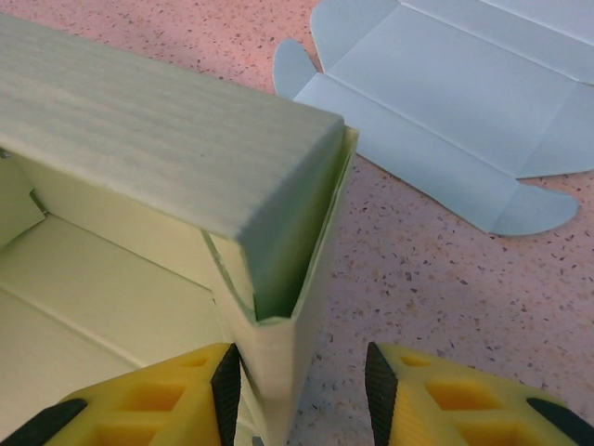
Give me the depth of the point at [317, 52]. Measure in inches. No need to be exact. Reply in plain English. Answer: Close to 10 in.
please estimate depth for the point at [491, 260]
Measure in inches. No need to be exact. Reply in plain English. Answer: About 8 in.
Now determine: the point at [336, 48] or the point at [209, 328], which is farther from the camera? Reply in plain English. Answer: The more distant is the point at [336, 48].
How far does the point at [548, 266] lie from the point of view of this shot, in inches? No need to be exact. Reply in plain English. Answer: Depth: 7 in.
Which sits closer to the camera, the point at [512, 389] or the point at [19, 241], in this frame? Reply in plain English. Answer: the point at [512, 389]
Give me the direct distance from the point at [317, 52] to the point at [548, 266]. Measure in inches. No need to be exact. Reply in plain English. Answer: About 8 in.
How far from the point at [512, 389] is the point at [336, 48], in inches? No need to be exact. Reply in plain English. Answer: They're about 10 in apart.
